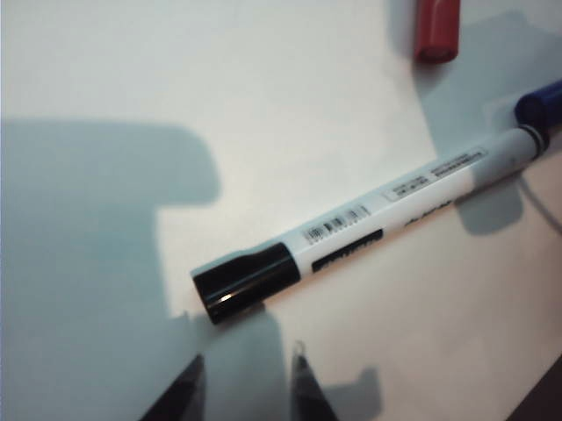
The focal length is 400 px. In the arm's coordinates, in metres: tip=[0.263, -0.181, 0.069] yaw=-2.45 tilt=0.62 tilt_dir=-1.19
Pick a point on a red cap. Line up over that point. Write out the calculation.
Red cap: pixel (437, 28)
Spot straight below the gripper: (234, 334)
Error right in the picture ≈ 0.066 m
Error up in the picture ≈ 0.109 m
Picture right, in the arm's axes = (cos(yaw), sin(yaw)) = (cos(-2.45), sin(-2.45)) = (-0.770, -0.638)
Picture up, in the arm's axes = (-sin(yaw), cos(yaw)) = (0.638, -0.770)
Move = error right × picture right + error up × picture up = 0.066 × (-0.770, -0.638) + 0.109 × (0.638, -0.770) = (0.019, -0.126) m
New position = tip + move = (0.263, -0.181) + (0.019, -0.126) = (0.282, -0.307) m
Length of the move = √(0.019² + (-0.126)²) = 0.127 m
Already lined up (within 0.02 m)? 0.127 ≥ 0.02, so no
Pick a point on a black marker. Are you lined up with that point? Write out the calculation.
Black marker: pixel (361, 233)
Spot straight below the gripper: (234, 334)
Error right in the picture ≈ 0.039 m
Error up in the picture ≈ 0.035 m
Picture right, in the arm's axes = (cos(yaw), sin(yaw)) = (cos(-2.45), sin(-2.45)) = (-0.770, -0.638)
Picture up, in the arm's axes = (-sin(yaw), cos(yaw)) = (0.638, -0.770)
Move = error right × picture right + error up × picture up = 0.039 × (-0.770, -0.638) + 0.035 × (0.638, -0.770) = (-0.008, -0.052) m
New position = tip + move = (0.263, -0.181) + (-0.008, -0.052) = (0.255, -0.233) m
Length of the move = √((-0.008)² + (-0.052)²) = 0.053 m
Lined up (within 0.02 m)? 0.053 ≥ 0.02, so no
